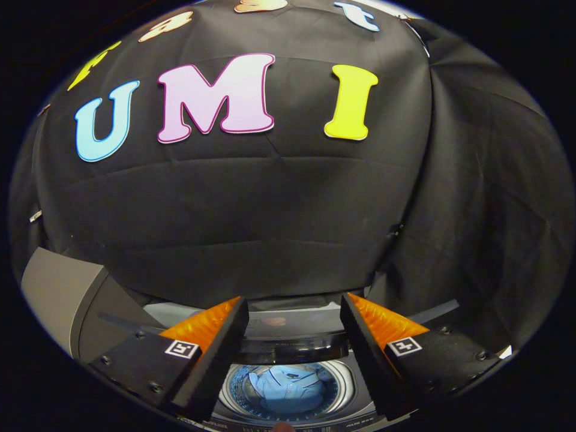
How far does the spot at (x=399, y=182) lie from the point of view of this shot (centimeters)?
about 65.0 centimeters
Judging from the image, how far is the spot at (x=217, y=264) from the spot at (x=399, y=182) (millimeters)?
about 787 millimeters
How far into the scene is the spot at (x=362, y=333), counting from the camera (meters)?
about 0.085 meters
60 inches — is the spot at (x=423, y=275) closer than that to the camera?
yep
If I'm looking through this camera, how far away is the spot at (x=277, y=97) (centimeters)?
about 45.6 centimeters
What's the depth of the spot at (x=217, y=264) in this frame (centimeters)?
about 70.6 centimeters
